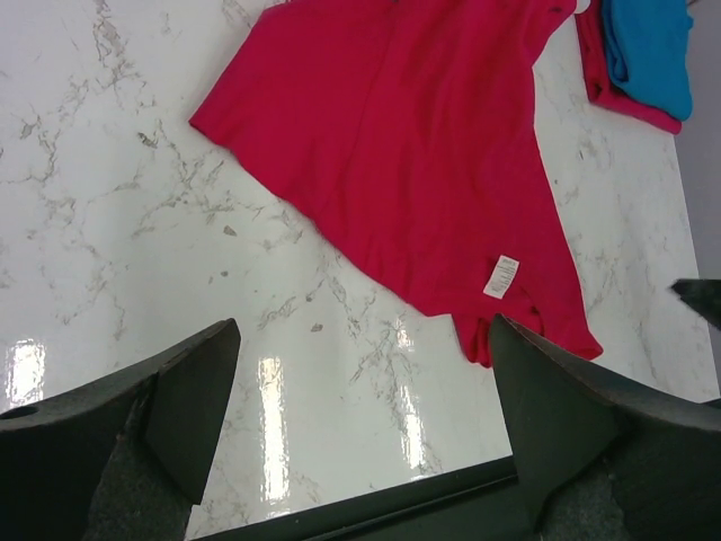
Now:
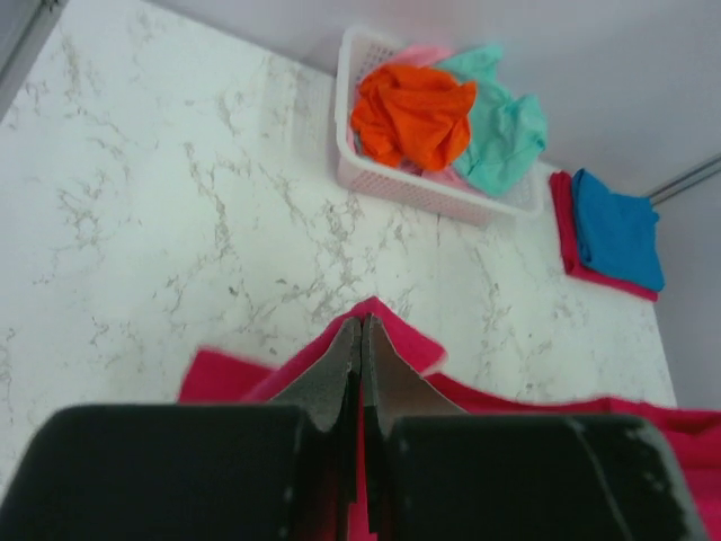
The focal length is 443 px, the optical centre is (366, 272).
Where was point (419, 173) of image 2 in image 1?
out of view
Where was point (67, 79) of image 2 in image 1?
out of view
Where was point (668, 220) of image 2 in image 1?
[698, 28]
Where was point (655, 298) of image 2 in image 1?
[678, 129]
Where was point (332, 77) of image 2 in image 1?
out of view
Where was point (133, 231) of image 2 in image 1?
out of view
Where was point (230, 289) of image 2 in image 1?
[141, 136]
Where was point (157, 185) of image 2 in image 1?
out of view
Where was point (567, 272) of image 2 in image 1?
[590, 99]
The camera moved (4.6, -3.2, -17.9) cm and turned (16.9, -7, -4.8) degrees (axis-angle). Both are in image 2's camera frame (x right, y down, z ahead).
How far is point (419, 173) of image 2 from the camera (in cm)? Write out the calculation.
In image 1: out of view, so can't triangulate
Depth by eye ≈ 67.7 cm
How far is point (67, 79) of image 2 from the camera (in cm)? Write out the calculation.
In image 1: out of view, so can't triangulate
Depth by eye ≈ 55.0 cm
